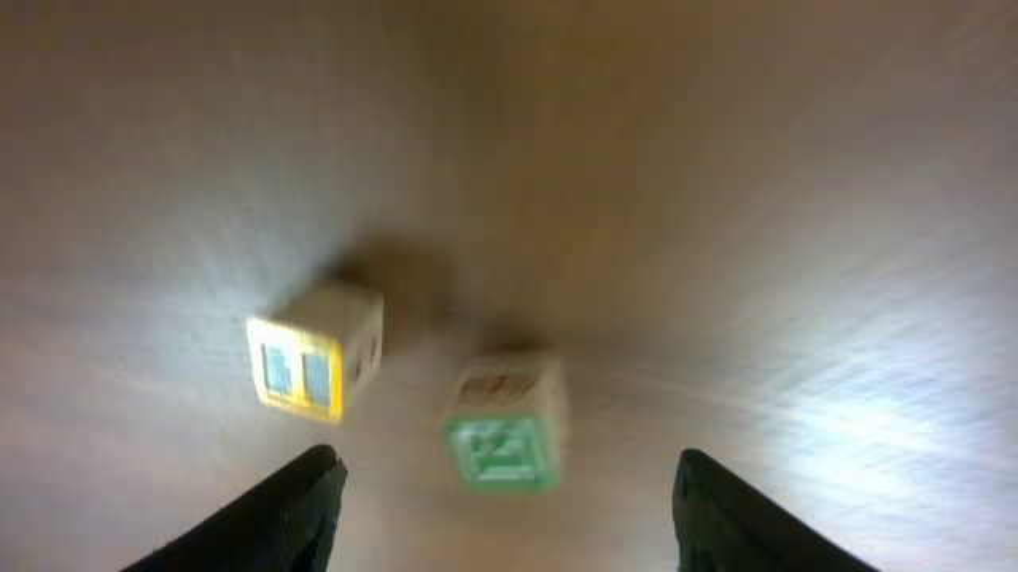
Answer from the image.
Hey, how wide's the green block near (500, 444)? No need to be exact.
28 millimetres
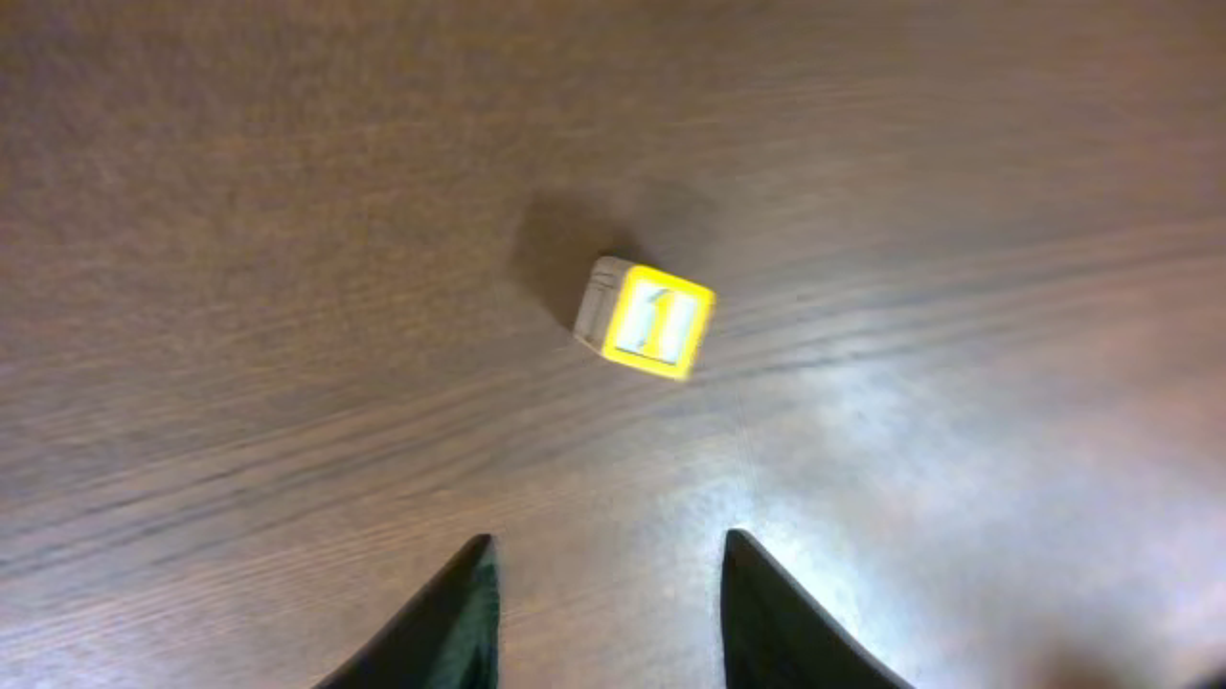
Hey, how wide's the cube near (644, 309)? No need to be exact.
30 millimetres
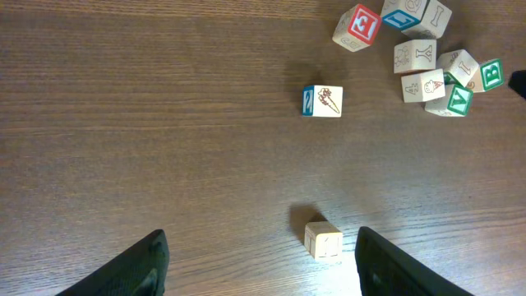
Hey, how wide's the pale cube near (322, 95)? No need to be exact.
37 millimetres
